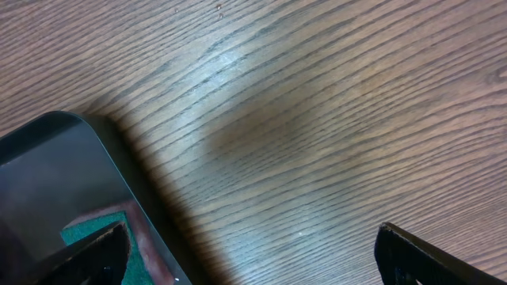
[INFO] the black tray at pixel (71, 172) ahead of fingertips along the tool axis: 0.11 metres.
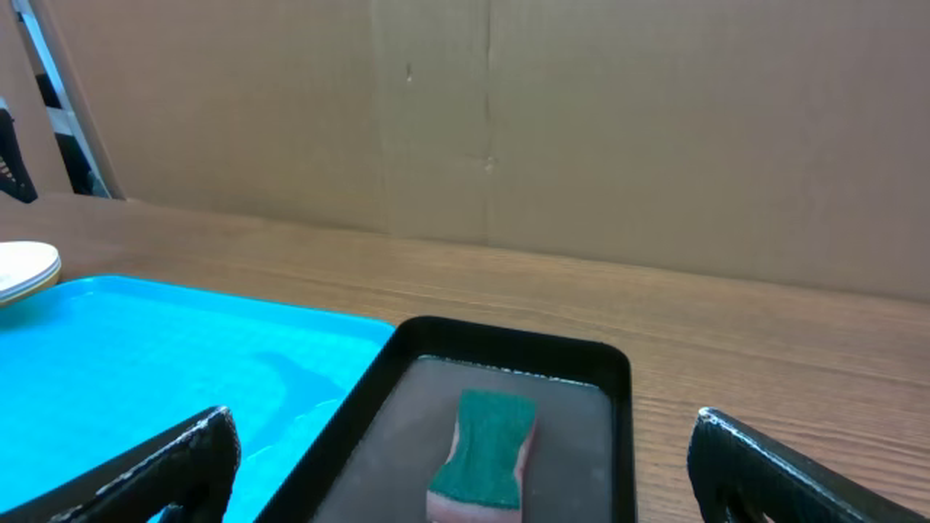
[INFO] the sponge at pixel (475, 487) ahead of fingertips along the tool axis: 0.11 metres.
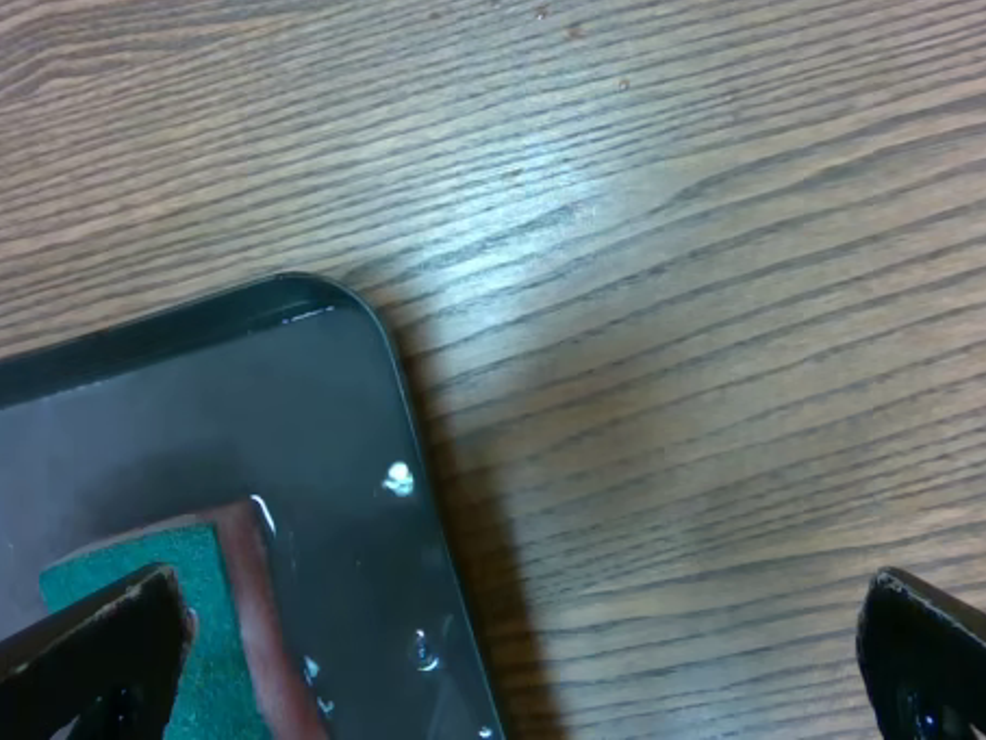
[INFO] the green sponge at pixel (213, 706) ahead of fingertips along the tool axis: 0.07 metres.
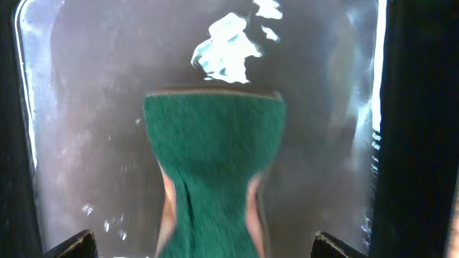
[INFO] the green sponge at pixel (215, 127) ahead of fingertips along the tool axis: 0.02 metres.
